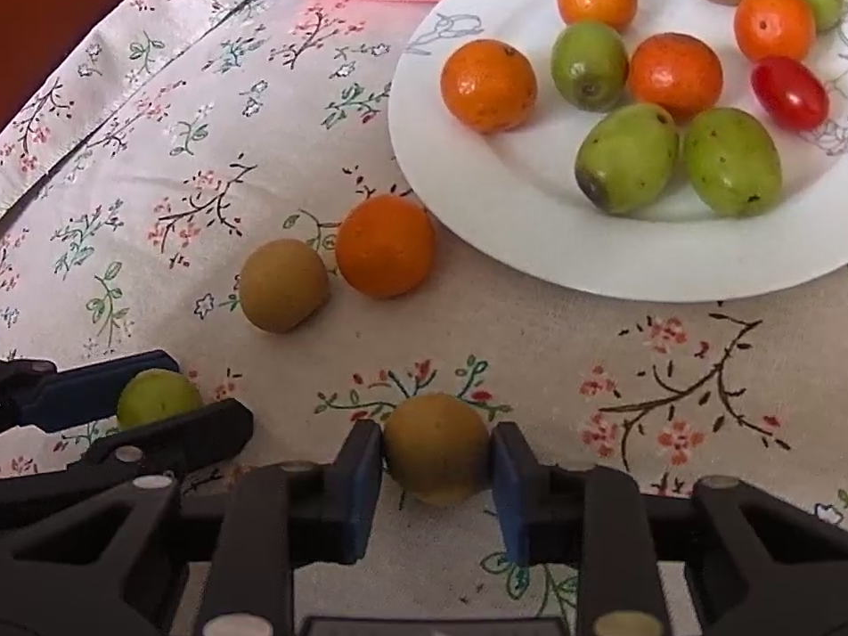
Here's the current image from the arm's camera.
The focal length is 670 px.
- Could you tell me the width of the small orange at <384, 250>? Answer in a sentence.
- To fit around the small orange at <384, 250>, the fingers should spread 3.1 centimetres.
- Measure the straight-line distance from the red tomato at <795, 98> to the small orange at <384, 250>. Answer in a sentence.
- Measured in 3D, the distance from the red tomato at <795, 98> to the small orange at <384, 250> is 13.7 centimetres.
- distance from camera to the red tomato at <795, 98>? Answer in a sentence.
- The depth at the red tomato at <795, 98> is 17.9 centimetres.
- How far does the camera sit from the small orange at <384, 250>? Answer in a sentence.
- The small orange at <384, 250> lies at roughly 19.6 centimetres from the camera.
